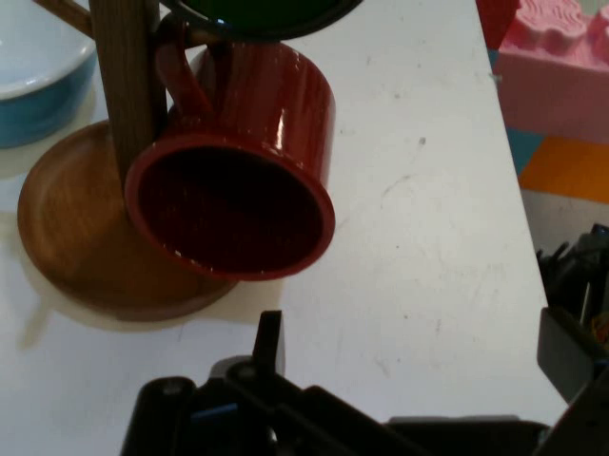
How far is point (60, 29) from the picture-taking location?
41.3 cm

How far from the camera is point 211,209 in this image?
0.331 meters

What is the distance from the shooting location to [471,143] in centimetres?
45.0

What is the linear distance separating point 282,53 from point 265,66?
0.055 ft

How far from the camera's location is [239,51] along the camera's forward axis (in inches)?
11.25

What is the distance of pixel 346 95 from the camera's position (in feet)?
1.524

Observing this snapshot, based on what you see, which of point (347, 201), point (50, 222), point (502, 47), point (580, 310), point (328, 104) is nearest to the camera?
point (328, 104)

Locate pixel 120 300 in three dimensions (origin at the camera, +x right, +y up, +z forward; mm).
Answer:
(-103, -41, 323)

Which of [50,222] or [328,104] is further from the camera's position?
[50,222]

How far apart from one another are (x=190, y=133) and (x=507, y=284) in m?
0.238

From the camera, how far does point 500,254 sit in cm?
39.1

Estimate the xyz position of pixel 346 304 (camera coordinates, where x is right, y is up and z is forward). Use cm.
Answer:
(2.6, -4.8, 35.4)

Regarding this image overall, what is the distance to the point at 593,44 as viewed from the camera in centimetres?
98.6

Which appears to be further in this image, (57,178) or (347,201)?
(347,201)

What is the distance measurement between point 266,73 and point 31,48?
0.817ft

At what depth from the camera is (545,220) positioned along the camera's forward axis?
4.031ft

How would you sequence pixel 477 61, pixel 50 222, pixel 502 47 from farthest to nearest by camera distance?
1. pixel 502 47
2. pixel 477 61
3. pixel 50 222

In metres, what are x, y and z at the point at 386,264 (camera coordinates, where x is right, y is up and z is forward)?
(0.053, -0.024, 0.375)

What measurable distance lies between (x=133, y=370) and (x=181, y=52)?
0.564 ft

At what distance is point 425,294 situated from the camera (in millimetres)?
365

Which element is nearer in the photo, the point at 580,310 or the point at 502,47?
the point at 580,310

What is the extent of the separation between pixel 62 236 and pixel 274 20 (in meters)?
0.207

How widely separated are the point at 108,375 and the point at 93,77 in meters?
0.235
